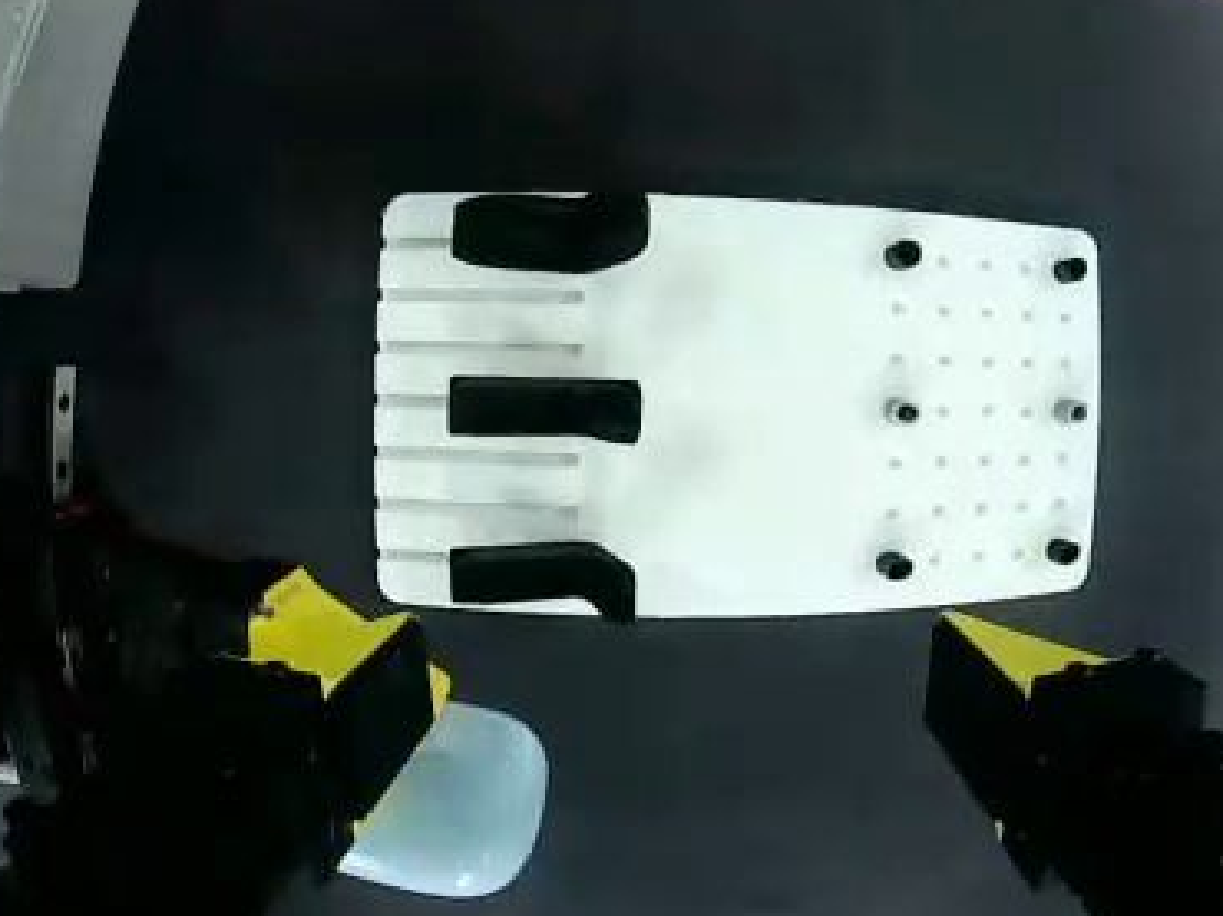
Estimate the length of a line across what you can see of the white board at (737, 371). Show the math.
Real size ≈ 15.5 cm
Edge pixels: (737, 203), (737, 613)
Size in the image = 613 - 203 = 410 px
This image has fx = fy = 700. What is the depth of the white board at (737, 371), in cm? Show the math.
Distance = focal length × real size / size in the image = 700 × 15.5 / 410 = 26.5 cm
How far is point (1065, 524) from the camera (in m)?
0.27
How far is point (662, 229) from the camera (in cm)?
25.4
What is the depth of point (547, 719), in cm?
25.5
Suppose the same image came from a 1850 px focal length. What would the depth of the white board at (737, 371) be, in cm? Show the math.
Distance = focal length × real size / size in the image = 1850 × 15.5 / 410 = 69.9 cm
